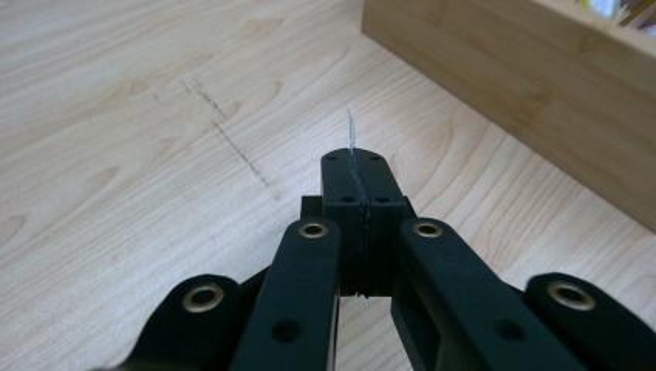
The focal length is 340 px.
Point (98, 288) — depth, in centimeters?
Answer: I'd estimate 15.7 centimeters.
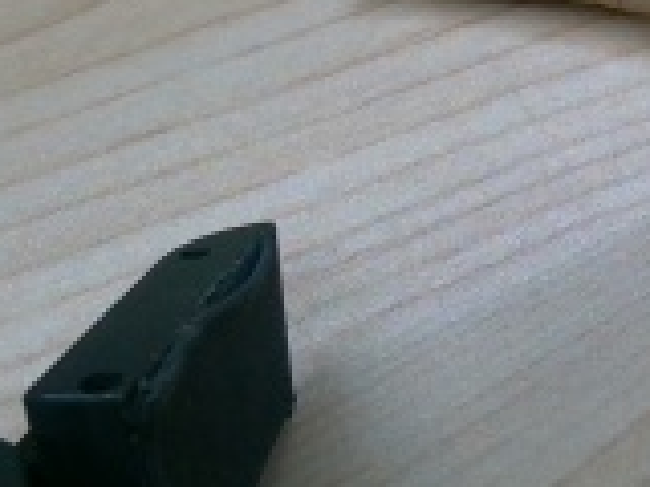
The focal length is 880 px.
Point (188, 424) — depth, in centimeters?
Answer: I'd estimate 7.3 centimeters.
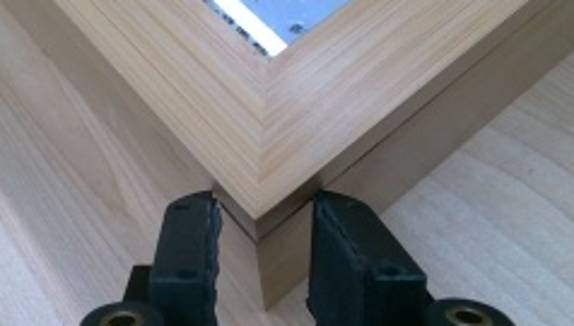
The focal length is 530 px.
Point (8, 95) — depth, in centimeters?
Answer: I'd estimate 20.2 centimeters.
